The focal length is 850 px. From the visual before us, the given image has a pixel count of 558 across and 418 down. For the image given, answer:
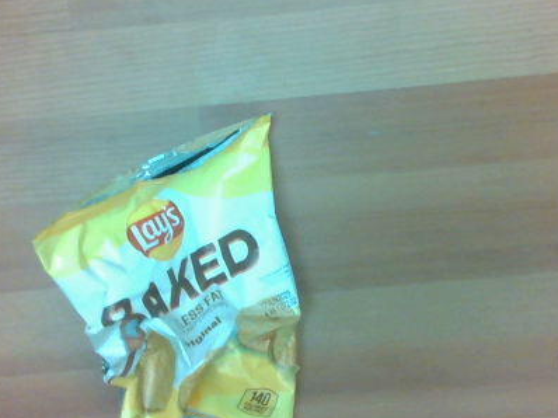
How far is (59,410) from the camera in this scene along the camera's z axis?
44.4cm

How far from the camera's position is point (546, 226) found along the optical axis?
43.3 cm

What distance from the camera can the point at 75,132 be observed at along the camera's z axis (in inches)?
17.22

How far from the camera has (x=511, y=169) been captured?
0.432m

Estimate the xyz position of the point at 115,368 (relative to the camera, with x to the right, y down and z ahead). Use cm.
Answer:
(-7.6, 7.4, 40.1)

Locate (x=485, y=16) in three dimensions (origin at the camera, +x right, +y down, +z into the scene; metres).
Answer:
(0.105, -0.098, 0.430)

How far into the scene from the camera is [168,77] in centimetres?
43.6

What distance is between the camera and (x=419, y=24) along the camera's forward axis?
0.431 metres

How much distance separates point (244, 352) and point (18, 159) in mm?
152

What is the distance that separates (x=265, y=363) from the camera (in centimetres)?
42.7

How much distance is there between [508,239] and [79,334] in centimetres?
22.5

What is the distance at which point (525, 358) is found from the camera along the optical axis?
0.436 metres

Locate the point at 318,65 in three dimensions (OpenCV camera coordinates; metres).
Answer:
(0.021, -0.074, 0.433)

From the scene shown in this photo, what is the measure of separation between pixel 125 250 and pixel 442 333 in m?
0.167

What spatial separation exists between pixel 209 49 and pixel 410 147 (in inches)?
4.51

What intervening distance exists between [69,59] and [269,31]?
104 millimetres

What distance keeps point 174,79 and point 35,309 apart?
0.453 ft

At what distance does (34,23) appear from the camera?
0.435 metres
